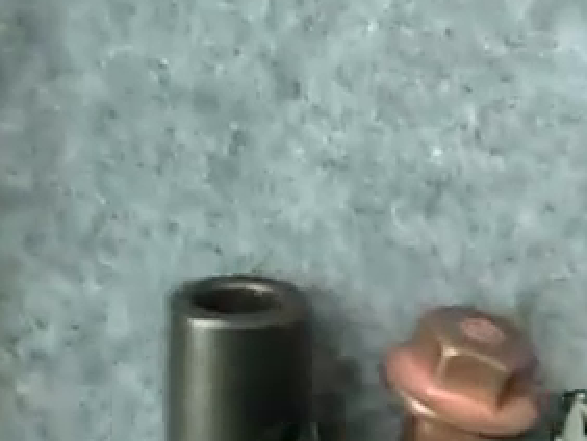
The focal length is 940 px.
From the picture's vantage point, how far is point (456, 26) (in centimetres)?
11.2

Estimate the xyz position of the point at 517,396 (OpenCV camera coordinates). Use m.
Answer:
(0.026, 0.021, 0.107)

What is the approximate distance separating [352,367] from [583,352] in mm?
30

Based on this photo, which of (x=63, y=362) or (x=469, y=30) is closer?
(x=469, y=30)

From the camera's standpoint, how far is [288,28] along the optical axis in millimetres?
116

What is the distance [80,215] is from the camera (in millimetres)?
127

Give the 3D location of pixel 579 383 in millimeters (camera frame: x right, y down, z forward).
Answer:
(37, 21, 119)

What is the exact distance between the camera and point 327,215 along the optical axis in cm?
12.0

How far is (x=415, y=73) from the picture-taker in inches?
4.50

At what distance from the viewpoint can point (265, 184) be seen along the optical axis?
0.12 meters

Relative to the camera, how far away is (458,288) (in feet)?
0.39

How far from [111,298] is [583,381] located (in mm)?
64

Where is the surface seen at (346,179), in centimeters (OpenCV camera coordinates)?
(0.7, -0.5, 11.9)

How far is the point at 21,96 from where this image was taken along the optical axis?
125 mm

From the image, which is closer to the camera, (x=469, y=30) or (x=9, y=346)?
(x=469, y=30)

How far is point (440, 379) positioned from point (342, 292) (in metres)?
0.02

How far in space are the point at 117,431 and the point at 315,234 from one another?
0.136 ft

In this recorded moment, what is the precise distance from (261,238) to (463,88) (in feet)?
0.10

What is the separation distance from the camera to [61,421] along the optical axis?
13.5 centimetres
